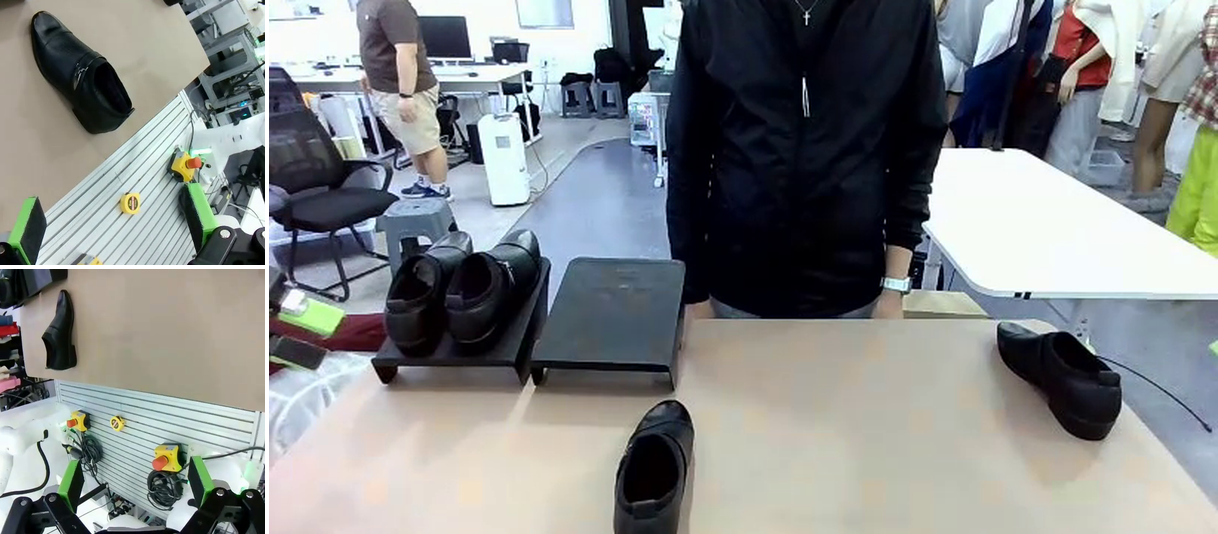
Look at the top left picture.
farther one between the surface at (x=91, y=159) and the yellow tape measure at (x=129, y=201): the yellow tape measure at (x=129, y=201)
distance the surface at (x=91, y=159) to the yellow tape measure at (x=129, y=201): 10.2 inches
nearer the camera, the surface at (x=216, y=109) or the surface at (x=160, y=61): the surface at (x=160, y=61)
